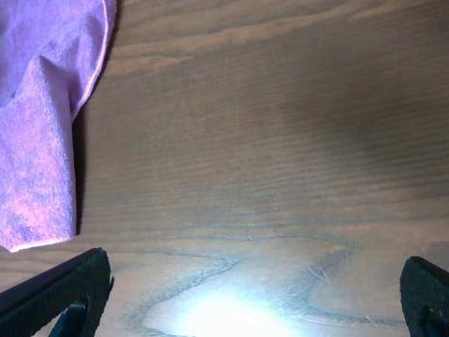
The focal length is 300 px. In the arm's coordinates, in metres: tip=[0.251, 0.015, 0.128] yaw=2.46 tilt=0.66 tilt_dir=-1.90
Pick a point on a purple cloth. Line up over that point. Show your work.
Purple cloth: pixel (34, 42)
Spot straight below the gripper: (302, 246)
Gap right in the picture ≈ -0.282 m
Gap up in the picture ≈ 0.205 m
Picture right, in the arm's axes = (cos(yaw), sin(yaw)) = (cos(2.46), sin(2.46)) = (-0.777, 0.630)
Picture up, in the arm's axes = (-sin(yaw), cos(yaw)) = (-0.630, -0.777)
Move = gap right · picture right + gap up · picture up = -0.282 · (-0.777, 0.630) + 0.205 · (-0.630, -0.777) = (0.090, -0.337) m
Goal = tip + move = (0.251, 0.015) + (0.090, -0.337) = (0.341, -0.322) m
Distance to move = √(0.090² + (-0.337)²) = 0.349 m
Lined up already (within 0.02 m)? 0.349 ≥ 0.02, so no
